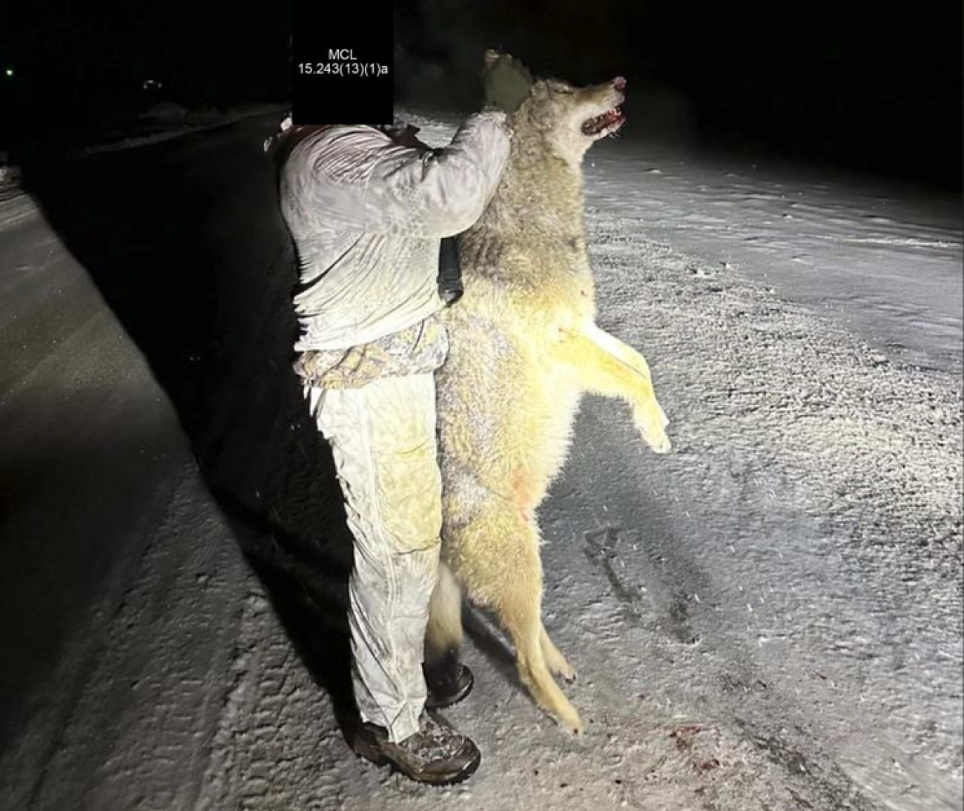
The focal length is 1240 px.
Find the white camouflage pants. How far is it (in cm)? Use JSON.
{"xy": [388, 534], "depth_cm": 284.6}
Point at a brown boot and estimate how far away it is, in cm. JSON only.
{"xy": [421, 752], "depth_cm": 305.4}
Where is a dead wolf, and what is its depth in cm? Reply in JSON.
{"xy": [526, 379], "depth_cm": 304.8}
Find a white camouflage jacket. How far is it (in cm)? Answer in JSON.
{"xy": [381, 224], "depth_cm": 245.1}
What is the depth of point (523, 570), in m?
3.146
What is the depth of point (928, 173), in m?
2.386
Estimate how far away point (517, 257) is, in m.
3.008
